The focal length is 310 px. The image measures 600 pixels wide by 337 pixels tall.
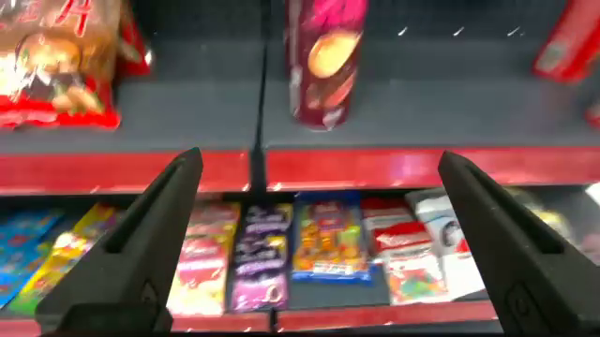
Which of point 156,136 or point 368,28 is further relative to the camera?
point 368,28

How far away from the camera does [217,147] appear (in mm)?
297

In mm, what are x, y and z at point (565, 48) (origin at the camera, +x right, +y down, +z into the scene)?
(345, -166, 399)

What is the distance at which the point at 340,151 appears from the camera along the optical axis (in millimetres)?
299

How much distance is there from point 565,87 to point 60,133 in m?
0.610

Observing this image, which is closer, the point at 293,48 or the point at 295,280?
the point at 293,48

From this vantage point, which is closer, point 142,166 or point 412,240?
point 142,166

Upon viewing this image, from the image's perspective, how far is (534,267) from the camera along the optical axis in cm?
7.5

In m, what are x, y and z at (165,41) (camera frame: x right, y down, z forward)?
(-0.220, -0.218, 0.496)

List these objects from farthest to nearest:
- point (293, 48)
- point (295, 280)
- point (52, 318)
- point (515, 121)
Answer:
point (295, 280) → point (515, 121) → point (293, 48) → point (52, 318)

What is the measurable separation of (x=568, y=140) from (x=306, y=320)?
491 mm

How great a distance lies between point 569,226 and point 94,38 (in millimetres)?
1013

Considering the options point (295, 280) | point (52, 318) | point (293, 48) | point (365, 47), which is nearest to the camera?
point (52, 318)

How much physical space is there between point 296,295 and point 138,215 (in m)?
0.555

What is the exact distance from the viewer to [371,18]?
1.631ft

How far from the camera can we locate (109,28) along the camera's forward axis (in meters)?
0.362

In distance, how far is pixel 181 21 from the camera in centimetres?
48.8

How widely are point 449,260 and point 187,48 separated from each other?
63.9cm

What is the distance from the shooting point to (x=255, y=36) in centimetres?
50.3

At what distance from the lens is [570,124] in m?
0.342

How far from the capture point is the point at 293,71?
0.297 metres

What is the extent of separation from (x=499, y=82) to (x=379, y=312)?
44.6 centimetres

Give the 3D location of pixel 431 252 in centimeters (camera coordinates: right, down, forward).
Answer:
(27.4, 16.1, 64.3)
